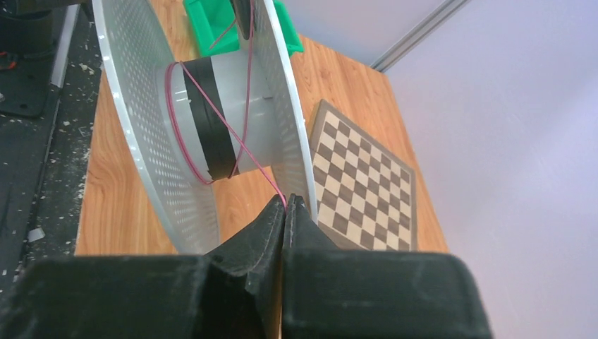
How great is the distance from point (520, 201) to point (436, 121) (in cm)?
26.2

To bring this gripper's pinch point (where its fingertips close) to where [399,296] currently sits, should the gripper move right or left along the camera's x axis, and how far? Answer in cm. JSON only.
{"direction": "right", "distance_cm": 1.7}

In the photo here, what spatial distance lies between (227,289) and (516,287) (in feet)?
2.377

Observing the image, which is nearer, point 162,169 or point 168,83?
point 162,169

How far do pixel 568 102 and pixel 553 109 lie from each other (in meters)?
0.023

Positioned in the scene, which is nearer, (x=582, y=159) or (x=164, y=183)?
(x=164, y=183)

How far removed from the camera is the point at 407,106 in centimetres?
83.3

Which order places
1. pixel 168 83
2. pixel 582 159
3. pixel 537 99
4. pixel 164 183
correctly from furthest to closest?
1. pixel 537 99
2. pixel 582 159
3. pixel 168 83
4. pixel 164 183

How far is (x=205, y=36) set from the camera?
1.557ft

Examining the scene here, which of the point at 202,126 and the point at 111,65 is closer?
the point at 111,65

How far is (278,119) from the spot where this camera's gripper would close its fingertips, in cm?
4.6

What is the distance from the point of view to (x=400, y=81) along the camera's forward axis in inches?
34.04

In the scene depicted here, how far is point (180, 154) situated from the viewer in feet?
0.550

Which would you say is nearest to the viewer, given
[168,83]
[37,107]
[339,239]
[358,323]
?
[358,323]

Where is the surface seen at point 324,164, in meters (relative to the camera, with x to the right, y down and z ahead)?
(0.049, -0.006, 0.530)

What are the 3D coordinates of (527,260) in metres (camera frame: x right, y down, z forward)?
(0.443, 0.176, 0.572)

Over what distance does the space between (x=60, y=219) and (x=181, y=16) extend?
0.380 metres

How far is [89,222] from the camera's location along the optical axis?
1.030 ft

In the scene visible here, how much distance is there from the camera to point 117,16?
5.02 inches

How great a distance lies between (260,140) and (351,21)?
695mm

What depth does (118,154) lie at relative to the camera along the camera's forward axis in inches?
14.24

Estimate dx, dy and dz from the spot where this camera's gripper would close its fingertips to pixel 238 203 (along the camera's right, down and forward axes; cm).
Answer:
(-7.5, 3.3, 27.9)

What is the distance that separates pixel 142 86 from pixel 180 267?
0.425 ft

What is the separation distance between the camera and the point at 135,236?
334 mm

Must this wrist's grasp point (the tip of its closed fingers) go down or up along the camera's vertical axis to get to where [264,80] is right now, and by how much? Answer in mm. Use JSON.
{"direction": "up", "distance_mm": 67}

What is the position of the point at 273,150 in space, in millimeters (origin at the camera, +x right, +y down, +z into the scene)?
(-14, -10, 187)

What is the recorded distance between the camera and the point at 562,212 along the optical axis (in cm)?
54.1
